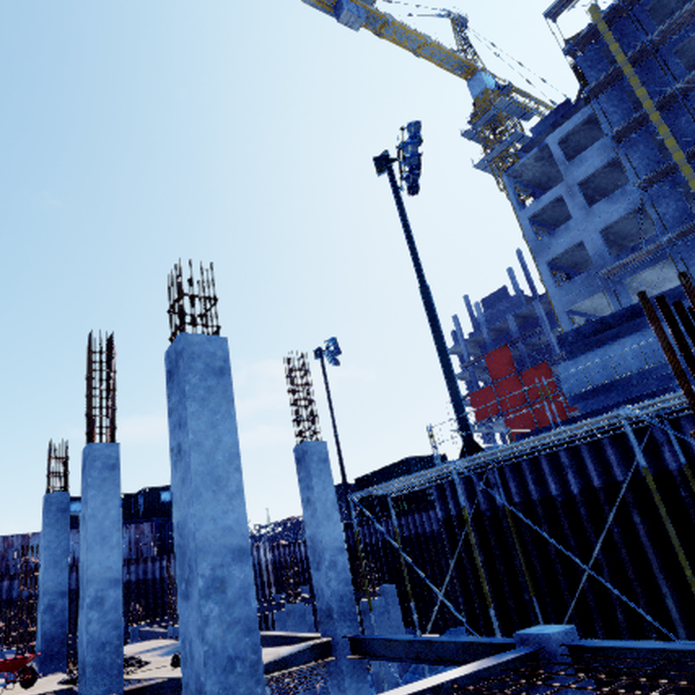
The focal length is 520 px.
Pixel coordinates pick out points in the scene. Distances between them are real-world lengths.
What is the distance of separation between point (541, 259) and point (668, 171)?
9.28m

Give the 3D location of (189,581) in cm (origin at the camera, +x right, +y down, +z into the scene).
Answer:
(-161, 236, 513)

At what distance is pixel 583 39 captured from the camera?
3807 cm

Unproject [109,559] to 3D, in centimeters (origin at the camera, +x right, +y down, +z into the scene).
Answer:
(-426, 377, 890)

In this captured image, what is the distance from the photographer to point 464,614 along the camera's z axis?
14078 millimetres

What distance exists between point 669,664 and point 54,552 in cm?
1267

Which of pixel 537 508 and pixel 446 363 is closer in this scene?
pixel 537 508

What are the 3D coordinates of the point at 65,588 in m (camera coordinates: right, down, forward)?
(-7.08, 6.03, 12.37)

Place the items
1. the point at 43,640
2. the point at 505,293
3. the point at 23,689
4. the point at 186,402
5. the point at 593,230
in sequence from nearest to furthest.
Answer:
the point at 186,402, the point at 23,689, the point at 43,640, the point at 593,230, the point at 505,293

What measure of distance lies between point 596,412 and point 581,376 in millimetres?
2567

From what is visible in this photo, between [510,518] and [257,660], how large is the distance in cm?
940

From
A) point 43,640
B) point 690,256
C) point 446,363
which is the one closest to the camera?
point 43,640

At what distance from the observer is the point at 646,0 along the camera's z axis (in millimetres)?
36110

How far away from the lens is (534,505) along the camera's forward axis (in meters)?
12.9

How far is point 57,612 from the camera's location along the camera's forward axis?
12077 millimetres

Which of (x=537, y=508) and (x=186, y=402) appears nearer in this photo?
(x=186, y=402)

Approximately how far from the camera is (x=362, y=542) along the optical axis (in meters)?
29.3

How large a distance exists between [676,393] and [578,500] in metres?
3.80

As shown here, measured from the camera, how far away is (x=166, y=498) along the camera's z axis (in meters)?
38.7

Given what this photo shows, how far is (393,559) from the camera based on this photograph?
1081 inches

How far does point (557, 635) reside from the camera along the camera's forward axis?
7.68 m

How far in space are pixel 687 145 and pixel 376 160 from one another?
2445cm

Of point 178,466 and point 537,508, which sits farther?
point 537,508
